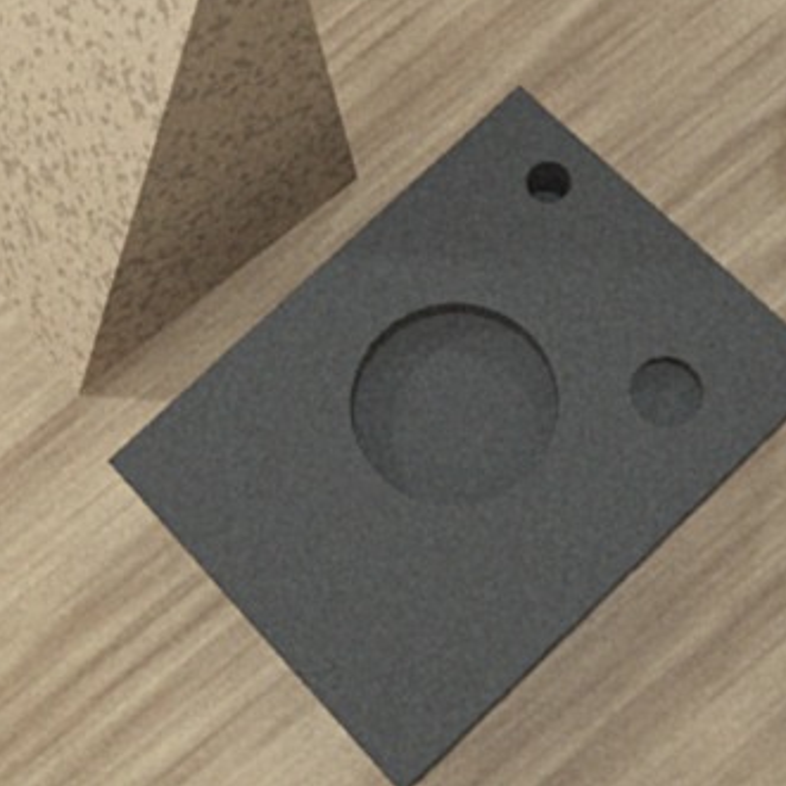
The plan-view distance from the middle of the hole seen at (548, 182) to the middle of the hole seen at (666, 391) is 5.0 centimetres.
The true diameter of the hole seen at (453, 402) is 4.2 centimetres.
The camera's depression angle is 75 degrees.
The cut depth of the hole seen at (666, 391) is 0.5 centimetres.
